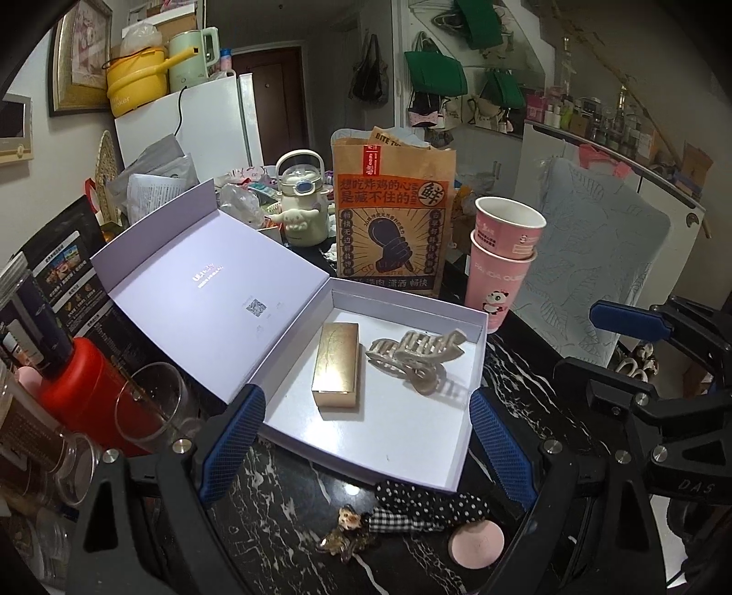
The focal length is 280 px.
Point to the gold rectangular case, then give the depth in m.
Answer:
(336, 369), 0.294 m

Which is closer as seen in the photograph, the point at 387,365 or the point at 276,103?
the point at 387,365

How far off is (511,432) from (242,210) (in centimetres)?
51.1

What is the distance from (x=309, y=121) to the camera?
311.7 centimetres

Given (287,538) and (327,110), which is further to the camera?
(327,110)

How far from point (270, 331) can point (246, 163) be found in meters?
0.835

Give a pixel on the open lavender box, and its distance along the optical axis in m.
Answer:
(434, 450), 0.258 m

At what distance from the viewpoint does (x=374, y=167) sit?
29.8 centimetres

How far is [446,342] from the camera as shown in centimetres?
27.6

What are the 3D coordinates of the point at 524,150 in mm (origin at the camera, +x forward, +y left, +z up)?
(1275, -953, 949)

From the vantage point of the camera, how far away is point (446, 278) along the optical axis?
473 mm

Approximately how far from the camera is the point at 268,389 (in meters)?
0.299

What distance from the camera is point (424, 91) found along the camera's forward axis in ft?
4.644

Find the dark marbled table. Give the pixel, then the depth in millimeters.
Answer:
(540, 366), 327 millimeters

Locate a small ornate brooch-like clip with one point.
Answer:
[348,533]

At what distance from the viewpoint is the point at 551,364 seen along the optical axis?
1.078 feet

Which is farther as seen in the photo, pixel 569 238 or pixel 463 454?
pixel 569 238

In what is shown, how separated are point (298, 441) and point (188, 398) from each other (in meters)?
0.107

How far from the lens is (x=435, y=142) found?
5.863 feet

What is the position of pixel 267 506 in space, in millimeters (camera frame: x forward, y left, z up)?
(216, 97, -195)

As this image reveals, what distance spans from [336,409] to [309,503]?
0.111m
